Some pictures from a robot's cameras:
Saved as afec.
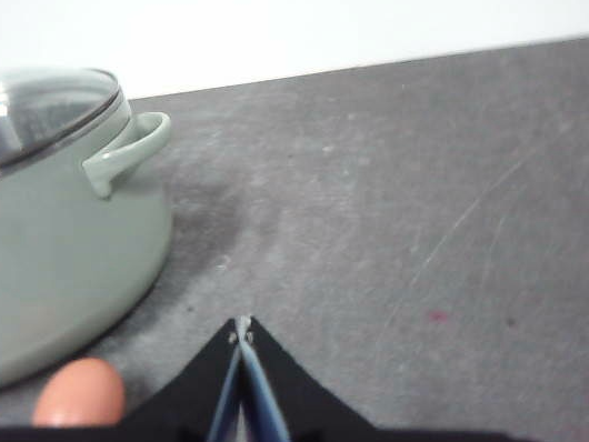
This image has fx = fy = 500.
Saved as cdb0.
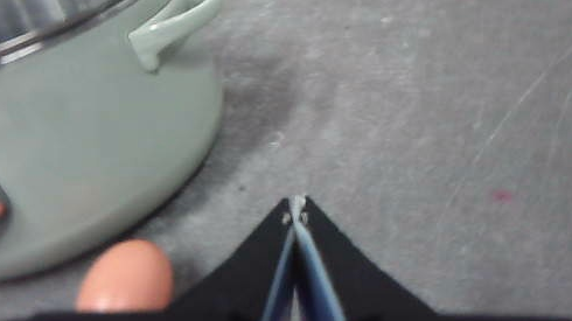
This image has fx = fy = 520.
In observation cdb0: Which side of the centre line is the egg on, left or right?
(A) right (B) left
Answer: (B)
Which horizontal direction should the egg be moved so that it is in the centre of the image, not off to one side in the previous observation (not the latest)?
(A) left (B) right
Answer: (B)
